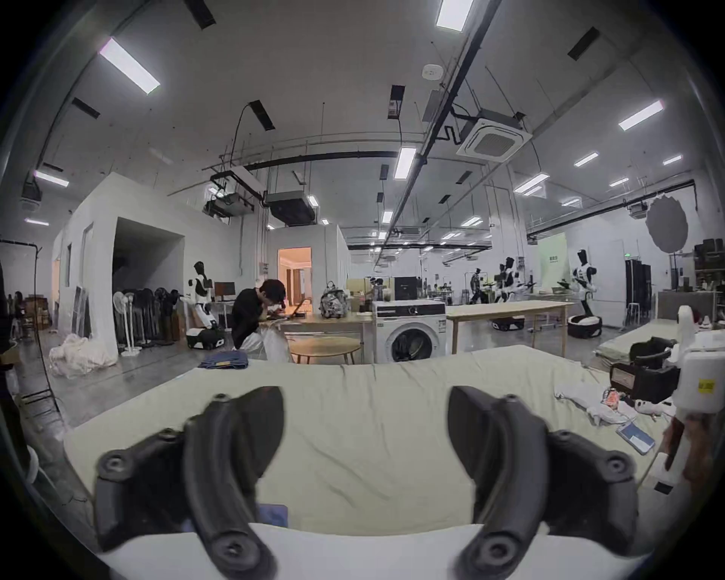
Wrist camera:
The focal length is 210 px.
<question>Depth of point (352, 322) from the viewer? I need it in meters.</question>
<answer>It's 1.76 m away.</answer>
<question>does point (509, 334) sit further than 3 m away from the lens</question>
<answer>yes</answer>
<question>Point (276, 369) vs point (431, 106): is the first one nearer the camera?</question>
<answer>yes</answer>
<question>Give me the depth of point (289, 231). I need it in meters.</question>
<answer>I'd estimate 6.66 m.</answer>
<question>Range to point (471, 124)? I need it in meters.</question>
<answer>Approximately 2.37 m.</answer>
